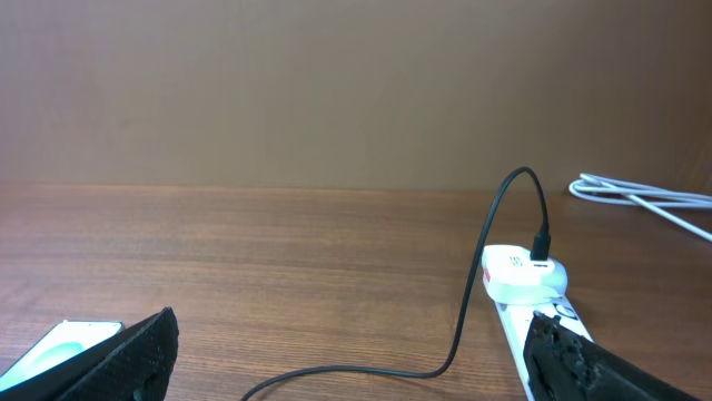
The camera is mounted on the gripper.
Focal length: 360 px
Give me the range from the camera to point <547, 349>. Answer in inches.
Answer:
3.3 inches
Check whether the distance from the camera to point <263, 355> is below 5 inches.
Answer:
No
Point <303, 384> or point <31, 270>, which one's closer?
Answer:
Point <303, 384>
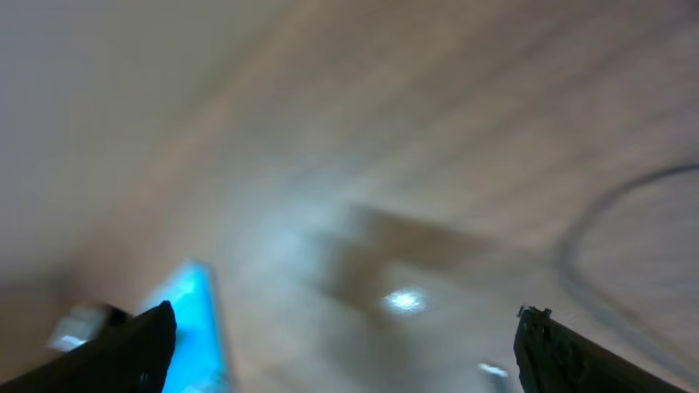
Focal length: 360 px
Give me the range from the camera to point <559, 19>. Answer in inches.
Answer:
12.1 inches
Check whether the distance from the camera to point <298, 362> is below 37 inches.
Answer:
Yes
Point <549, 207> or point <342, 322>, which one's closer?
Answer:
Point <549, 207>
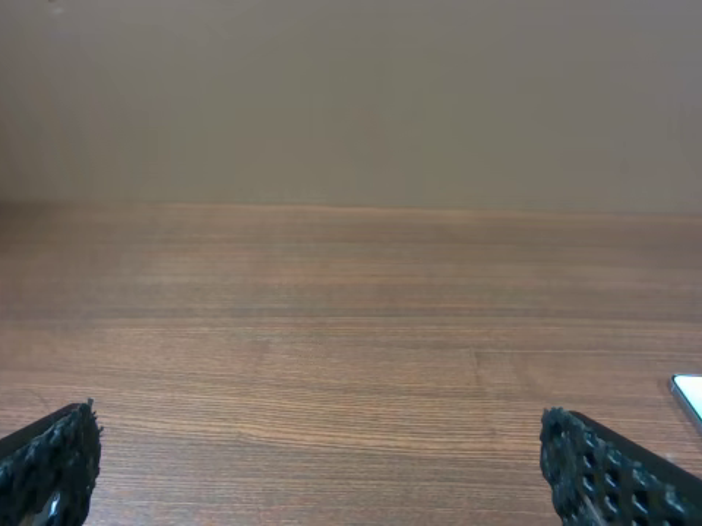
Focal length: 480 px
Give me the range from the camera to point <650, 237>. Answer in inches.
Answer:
22.1 inches
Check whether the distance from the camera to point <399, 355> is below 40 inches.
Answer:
Yes
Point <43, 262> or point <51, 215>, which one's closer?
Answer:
Point <43, 262>
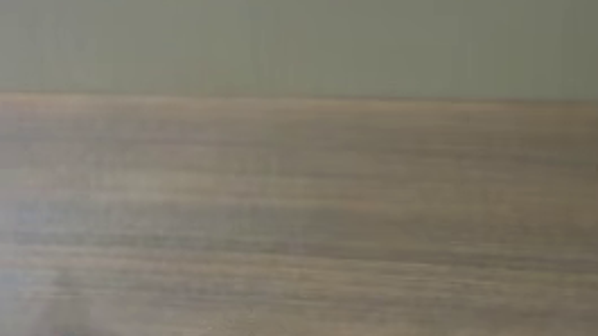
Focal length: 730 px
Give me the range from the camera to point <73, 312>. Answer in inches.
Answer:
17.2 inches
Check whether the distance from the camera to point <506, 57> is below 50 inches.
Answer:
Yes
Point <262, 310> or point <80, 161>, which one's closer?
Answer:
Point <262, 310>
